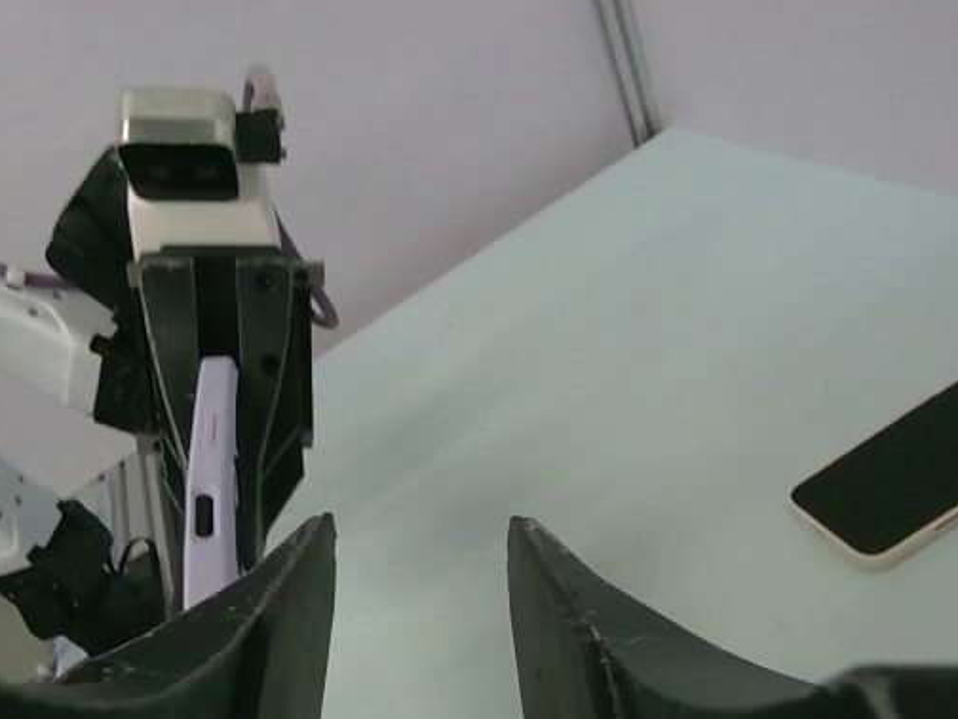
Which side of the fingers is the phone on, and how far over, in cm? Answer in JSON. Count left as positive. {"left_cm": -29.9}
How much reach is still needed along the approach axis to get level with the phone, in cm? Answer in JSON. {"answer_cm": 17.9}
